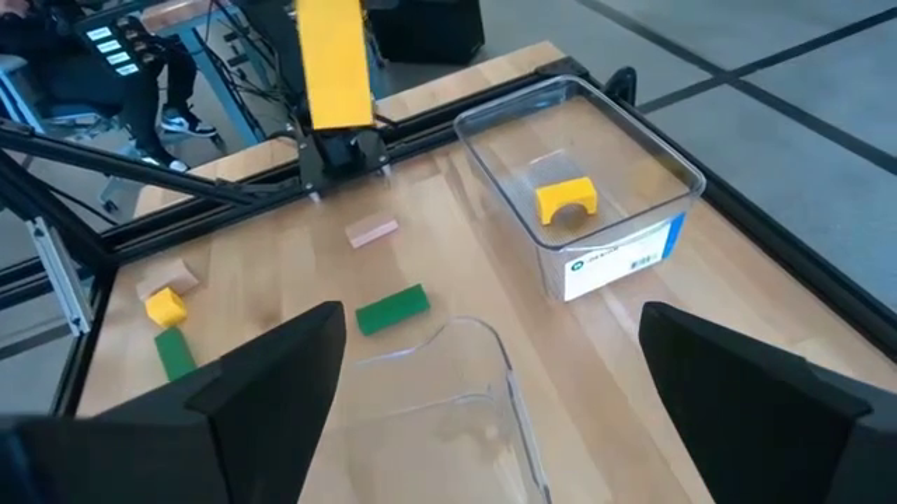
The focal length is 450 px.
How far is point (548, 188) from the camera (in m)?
0.501
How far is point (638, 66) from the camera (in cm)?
217.4
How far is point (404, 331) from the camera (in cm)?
46.1
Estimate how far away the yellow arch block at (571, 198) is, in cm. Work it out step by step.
Physical size ≈ 6.4 cm
Endpoints: (537, 207), (596, 193)
Apparent size = √((596 - 537)² + (207 - 193)²) = 61 px
Distance from the camera = focal length · physical size / apparent size = 450 · 6.4 / 61 = 47.2 cm
